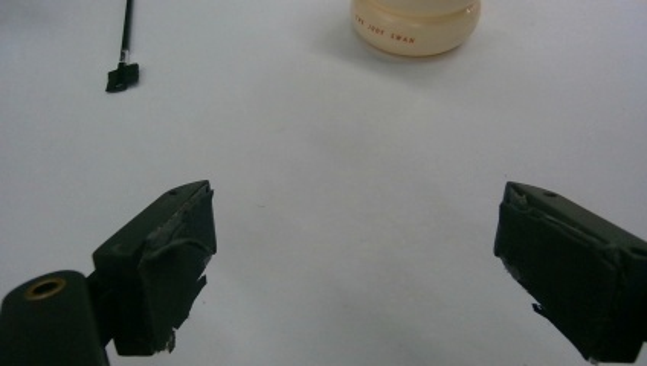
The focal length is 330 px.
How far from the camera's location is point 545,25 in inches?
11.01

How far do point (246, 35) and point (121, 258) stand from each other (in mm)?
269

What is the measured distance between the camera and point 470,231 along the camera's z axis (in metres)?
0.176

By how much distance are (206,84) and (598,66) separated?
297mm

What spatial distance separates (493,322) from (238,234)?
132mm

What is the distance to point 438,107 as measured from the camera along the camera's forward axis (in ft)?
0.749

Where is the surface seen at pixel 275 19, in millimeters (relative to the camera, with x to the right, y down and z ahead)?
(-43, -149, 301)

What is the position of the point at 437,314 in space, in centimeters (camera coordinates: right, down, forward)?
(5.3, 6.1, 15.3)

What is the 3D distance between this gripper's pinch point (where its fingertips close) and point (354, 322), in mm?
71

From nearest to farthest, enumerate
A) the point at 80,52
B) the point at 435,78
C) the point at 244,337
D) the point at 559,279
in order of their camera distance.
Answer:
the point at 559,279 < the point at 244,337 < the point at 435,78 < the point at 80,52

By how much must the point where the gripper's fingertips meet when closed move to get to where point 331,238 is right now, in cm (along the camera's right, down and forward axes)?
(-0.4, 2.3, 6.4)

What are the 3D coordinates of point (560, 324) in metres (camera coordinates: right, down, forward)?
(0.052, 0.031, 0.072)

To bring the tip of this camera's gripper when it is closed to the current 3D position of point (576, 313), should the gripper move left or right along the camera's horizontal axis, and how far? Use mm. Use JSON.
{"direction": "right", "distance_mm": 44}

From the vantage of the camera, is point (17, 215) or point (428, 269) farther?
point (17, 215)

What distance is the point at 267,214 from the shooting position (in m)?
0.187

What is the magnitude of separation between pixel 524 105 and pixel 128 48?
31.7 centimetres

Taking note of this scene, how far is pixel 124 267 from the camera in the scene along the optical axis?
0.201 ft

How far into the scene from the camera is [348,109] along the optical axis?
231 millimetres

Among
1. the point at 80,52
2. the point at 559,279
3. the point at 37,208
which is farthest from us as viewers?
the point at 80,52

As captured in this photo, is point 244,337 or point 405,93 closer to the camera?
point 244,337

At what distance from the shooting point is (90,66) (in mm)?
274

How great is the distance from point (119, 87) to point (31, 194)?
0.318ft

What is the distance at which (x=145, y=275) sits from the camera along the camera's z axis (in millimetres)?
63

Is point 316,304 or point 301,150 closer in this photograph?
point 316,304

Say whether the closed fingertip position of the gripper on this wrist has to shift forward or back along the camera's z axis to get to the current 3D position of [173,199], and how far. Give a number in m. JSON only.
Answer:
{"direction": "back", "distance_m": 0.029}

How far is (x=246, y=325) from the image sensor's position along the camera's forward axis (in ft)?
0.506

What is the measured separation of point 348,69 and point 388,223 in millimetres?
134
